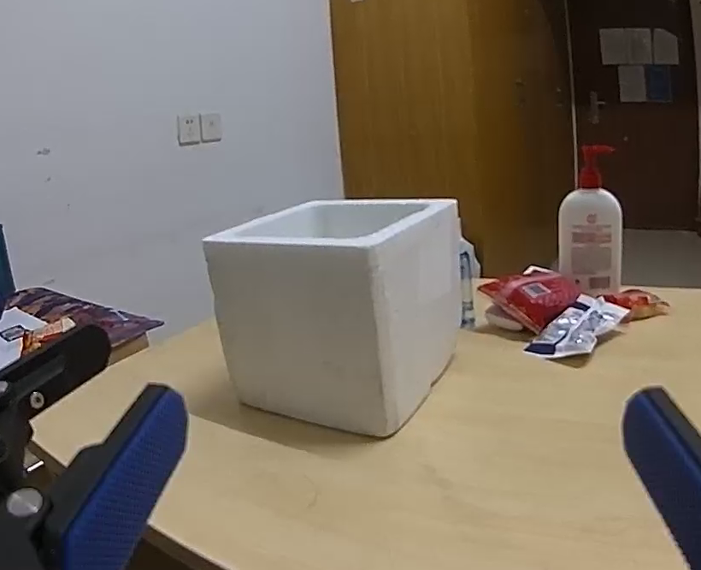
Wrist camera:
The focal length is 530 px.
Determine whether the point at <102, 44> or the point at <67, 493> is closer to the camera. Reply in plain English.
The point at <67, 493> is the nearer one.
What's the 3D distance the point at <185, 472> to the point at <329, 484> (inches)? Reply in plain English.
My estimate is 4.6 inches.
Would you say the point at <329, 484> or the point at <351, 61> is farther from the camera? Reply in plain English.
The point at <351, 61> is the farther one.
